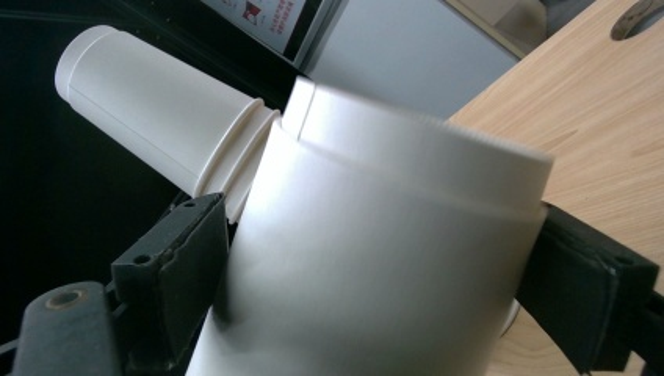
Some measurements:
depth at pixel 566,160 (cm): 28.2
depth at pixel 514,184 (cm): 6.3
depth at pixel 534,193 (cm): 6.7
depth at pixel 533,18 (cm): 159.6
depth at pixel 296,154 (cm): 6.5
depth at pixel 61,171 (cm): 153.1
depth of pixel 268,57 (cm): 164.3
